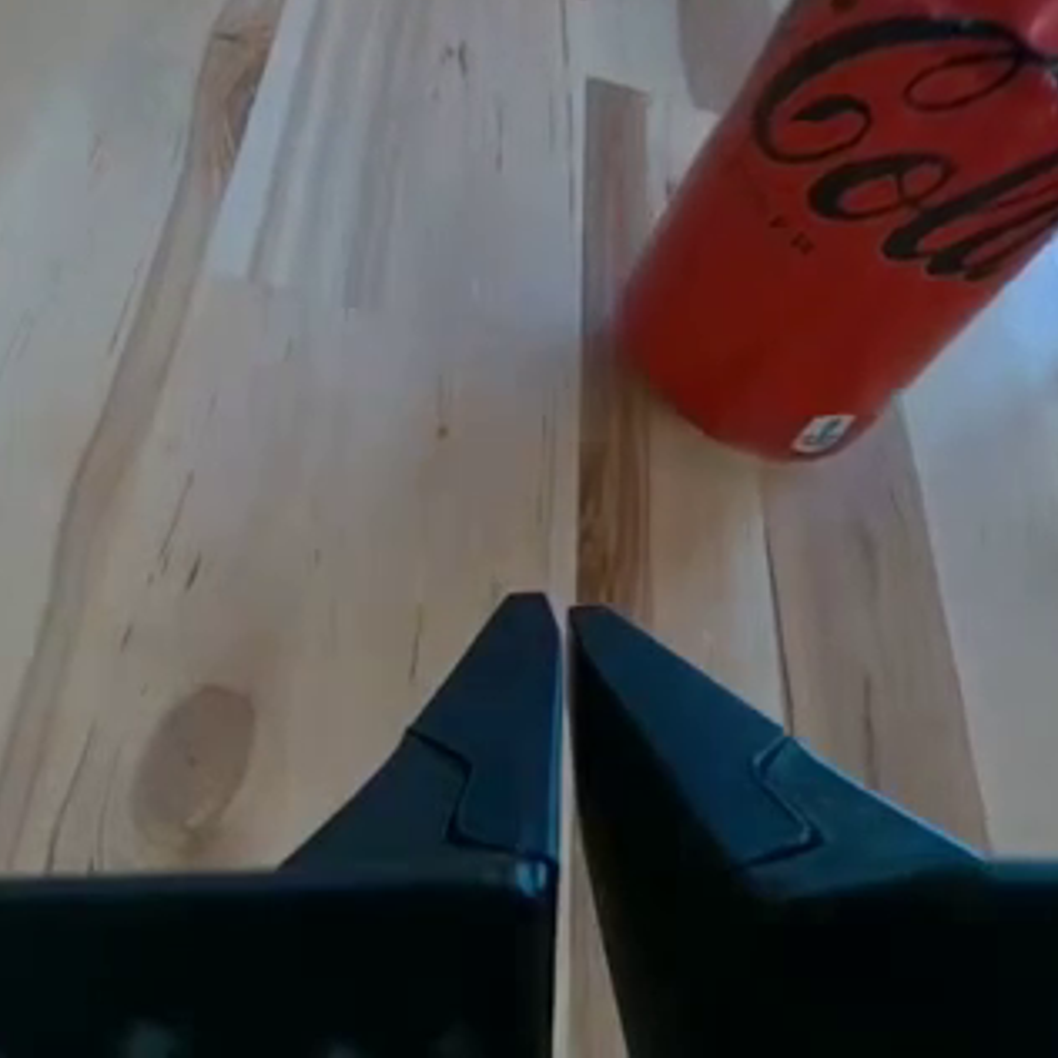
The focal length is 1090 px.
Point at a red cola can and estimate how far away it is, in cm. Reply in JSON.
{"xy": [986, 48], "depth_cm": 17.4}
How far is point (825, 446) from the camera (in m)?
0.25
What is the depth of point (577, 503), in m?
0.23
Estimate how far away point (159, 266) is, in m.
0.23
